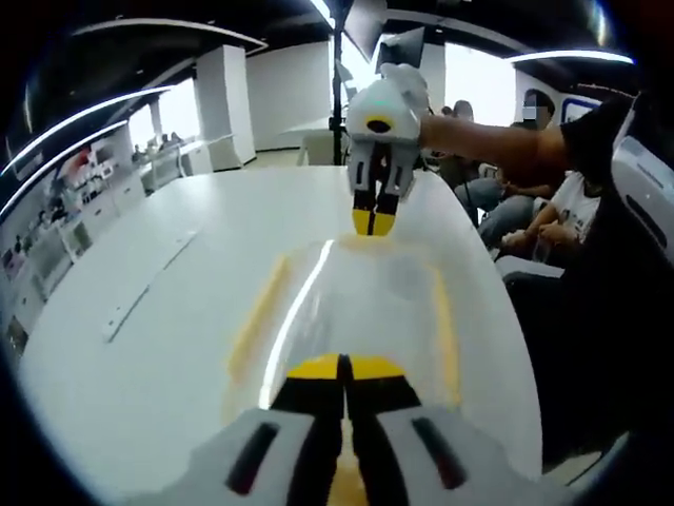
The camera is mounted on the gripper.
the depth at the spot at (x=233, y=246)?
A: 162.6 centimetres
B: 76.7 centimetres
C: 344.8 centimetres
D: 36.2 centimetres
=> D: 36.2 centimetres
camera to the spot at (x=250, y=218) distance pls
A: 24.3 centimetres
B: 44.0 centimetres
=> B: 44.0 centimetres
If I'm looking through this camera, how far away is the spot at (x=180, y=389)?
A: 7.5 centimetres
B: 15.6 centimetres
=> B: 15.6 centimetres
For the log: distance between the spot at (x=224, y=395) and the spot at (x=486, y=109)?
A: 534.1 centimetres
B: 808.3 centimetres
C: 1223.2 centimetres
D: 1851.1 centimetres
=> A: 534.1 centimetres
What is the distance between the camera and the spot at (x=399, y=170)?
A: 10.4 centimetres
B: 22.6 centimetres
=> B: 22.6 centimetres
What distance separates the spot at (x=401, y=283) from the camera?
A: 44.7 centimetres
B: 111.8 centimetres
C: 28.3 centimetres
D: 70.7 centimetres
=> C: 28.3 centimetres
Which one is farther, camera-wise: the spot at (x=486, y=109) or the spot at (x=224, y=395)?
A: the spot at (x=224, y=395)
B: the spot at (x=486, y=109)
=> B: the spot at (x=486, y=109)
